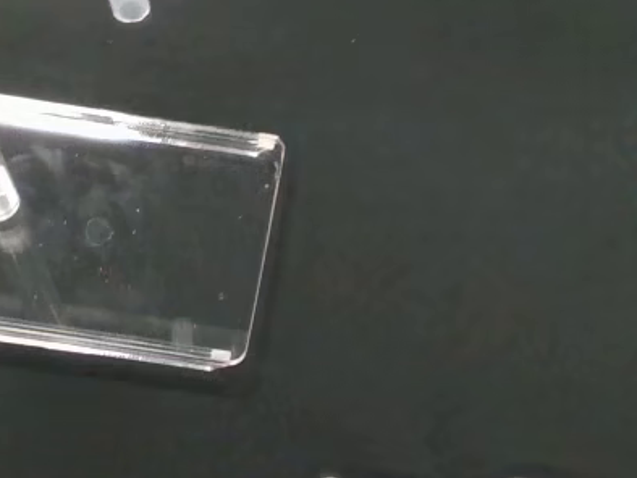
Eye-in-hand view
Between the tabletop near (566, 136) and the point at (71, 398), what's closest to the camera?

the point at (71, 398)

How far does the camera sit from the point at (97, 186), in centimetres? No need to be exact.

37 centimetres

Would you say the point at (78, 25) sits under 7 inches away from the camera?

no

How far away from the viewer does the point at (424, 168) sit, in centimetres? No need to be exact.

39 centimetres

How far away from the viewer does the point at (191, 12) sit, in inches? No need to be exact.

17 inches

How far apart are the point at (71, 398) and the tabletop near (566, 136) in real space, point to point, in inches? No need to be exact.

8 inches

